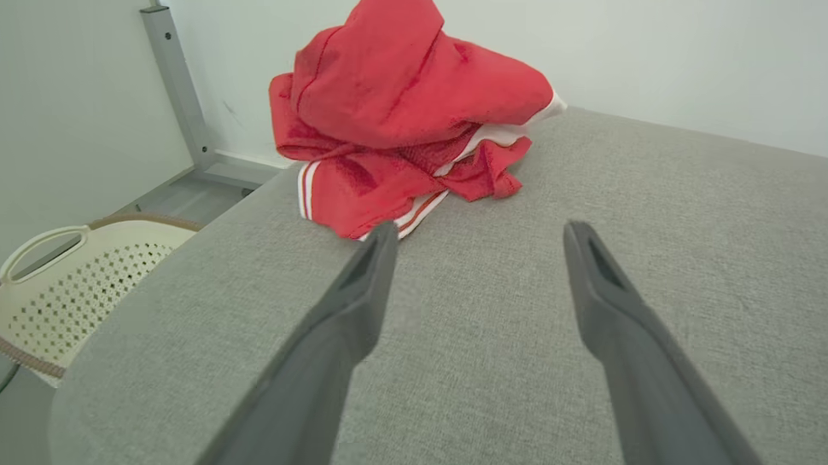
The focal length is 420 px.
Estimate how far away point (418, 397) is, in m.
0.204
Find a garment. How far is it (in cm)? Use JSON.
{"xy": [405, 108], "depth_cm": 26.0}
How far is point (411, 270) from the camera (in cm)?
25.8
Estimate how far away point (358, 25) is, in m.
0.248
